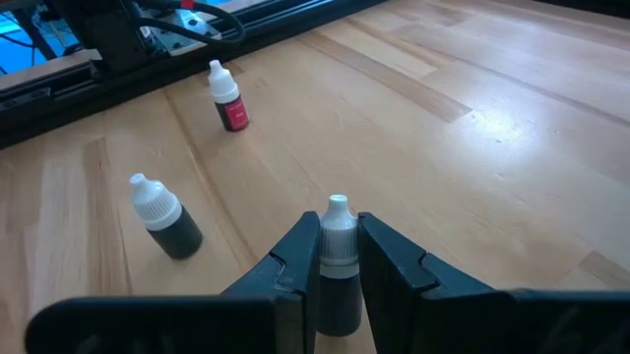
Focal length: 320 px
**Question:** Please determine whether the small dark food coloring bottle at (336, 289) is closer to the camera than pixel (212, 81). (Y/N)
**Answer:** Y

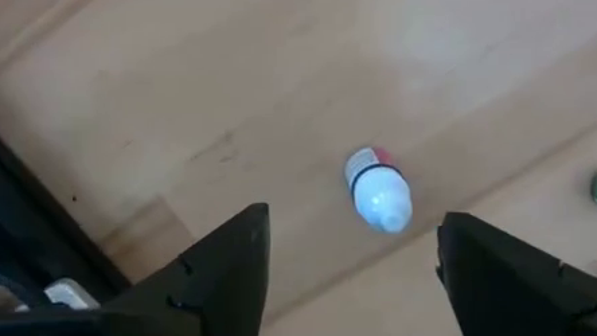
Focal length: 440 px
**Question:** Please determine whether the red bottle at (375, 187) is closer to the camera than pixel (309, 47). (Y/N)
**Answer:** Y

